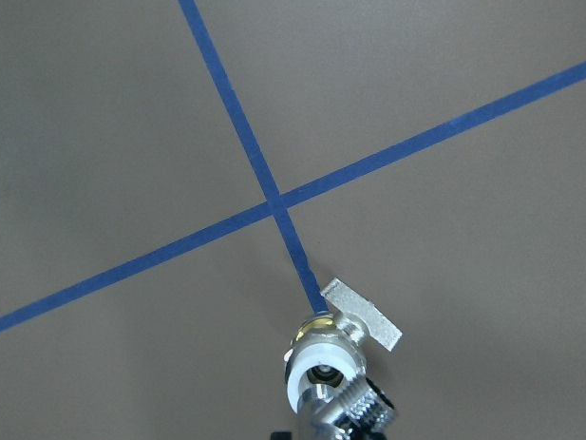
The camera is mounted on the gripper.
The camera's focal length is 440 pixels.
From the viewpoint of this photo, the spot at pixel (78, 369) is 31.1 cm away.
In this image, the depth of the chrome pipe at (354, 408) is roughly 14.6 cm.
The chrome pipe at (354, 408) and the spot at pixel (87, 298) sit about 23.3 cm from each other.
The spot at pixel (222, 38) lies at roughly 29.4 cm from the camera.
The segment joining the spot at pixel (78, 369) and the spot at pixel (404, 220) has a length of 25.0 cm.
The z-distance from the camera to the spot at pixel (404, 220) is 28.3 cm.
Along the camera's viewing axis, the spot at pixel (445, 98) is 27.8 cm out.
